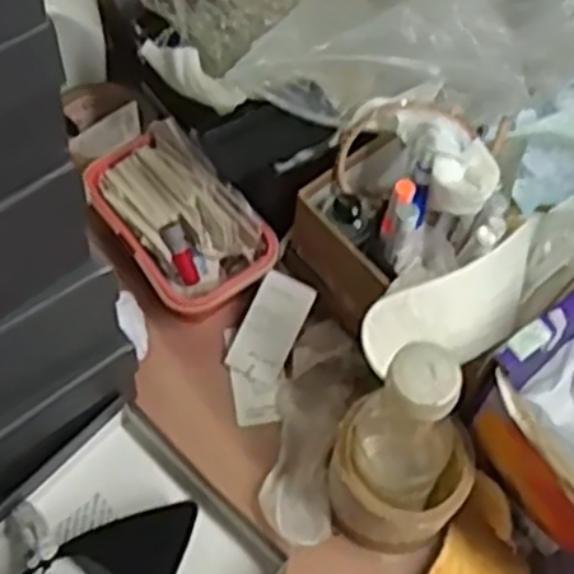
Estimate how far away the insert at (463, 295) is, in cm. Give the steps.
Opposite edges: (374, 372), (538, 218)
Real size ~ 15.0 cm
Size in pixels = sqrt((538 - 374)**2 + (372 - 218)**2) = 225 px
Focal length ~ 860 px
Depth = focal length * real size / size in pixels = 860 * 15.0 / 225 = 57.3 cm
